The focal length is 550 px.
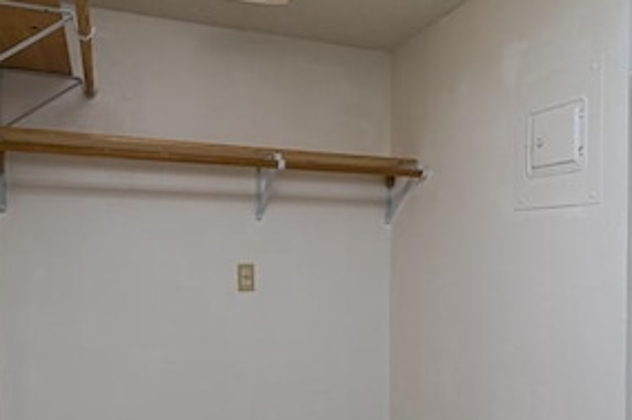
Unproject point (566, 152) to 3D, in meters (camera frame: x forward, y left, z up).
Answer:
(1.75, -0.80, 0.17)

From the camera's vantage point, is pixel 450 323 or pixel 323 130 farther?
pixel 323 130

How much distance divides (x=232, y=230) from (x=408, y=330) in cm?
97

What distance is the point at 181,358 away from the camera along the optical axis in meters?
2.39

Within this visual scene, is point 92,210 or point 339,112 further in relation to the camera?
point 339,112

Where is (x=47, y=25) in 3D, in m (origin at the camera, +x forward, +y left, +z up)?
(1.76, 0.84, 0.57)

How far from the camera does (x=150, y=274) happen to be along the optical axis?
7.82ft

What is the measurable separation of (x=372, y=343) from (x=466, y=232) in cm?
84

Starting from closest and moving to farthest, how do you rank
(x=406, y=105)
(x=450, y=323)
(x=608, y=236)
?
1. (x=608, y=236)
2. (x=450, y=323)
3. (x=406, y=105)

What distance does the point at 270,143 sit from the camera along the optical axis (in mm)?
2628

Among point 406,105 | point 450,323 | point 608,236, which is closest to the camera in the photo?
point 608,236

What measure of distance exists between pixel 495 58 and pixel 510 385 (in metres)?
1.22

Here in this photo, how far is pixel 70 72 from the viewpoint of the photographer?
89.0 inches

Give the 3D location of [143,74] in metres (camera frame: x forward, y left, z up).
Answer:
(2.45, 0.75, 0.58)

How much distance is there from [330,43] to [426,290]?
4.26 ft

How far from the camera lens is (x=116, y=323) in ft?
7.60

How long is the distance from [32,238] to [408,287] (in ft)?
5.47

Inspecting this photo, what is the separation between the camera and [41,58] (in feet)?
6.90

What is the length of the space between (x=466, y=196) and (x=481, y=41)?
61cm

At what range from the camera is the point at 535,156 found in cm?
188

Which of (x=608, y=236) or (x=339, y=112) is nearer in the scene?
(x=608, y=236)

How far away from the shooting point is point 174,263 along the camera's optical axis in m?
2.42

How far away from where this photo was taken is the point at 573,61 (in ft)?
5.77
